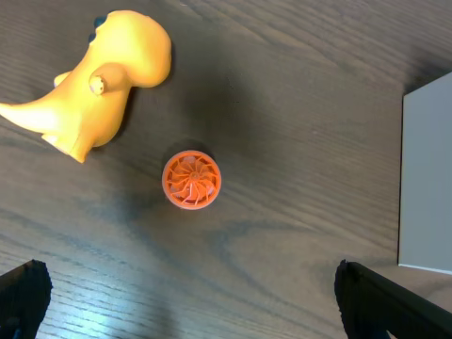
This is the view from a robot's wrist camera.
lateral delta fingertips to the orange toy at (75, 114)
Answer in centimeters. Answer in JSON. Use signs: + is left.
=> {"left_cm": 8.4}
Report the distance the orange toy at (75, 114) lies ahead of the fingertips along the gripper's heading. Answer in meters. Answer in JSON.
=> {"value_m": 0.149}
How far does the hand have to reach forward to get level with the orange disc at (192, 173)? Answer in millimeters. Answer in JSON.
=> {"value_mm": 163}
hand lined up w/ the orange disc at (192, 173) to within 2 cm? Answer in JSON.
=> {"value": false}
